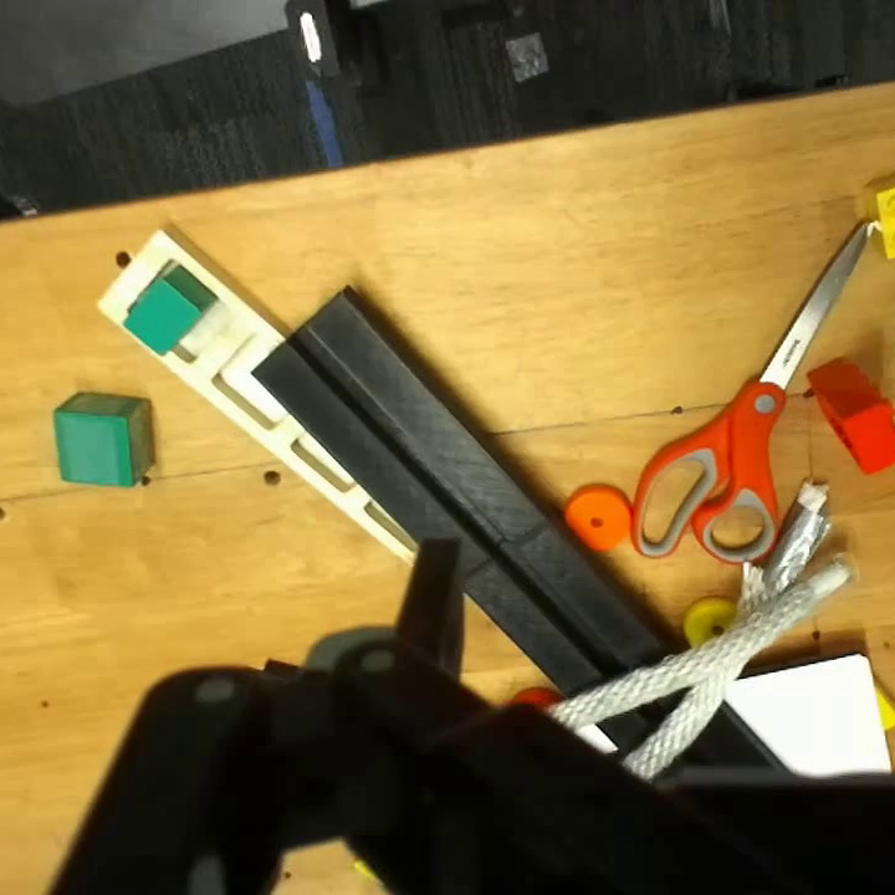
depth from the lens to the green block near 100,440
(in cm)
about 45.7 centimeters

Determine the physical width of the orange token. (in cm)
about 4.0 centimeters

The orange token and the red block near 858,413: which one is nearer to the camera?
the red block

